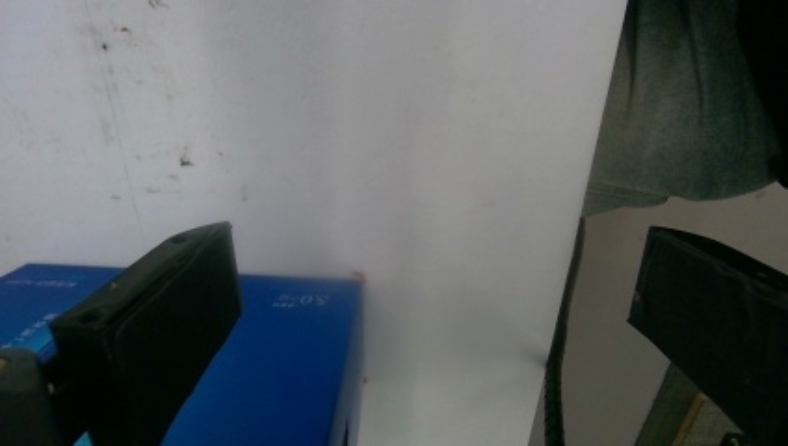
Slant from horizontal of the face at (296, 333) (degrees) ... 88 degrees
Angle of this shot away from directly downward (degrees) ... 23 degrees
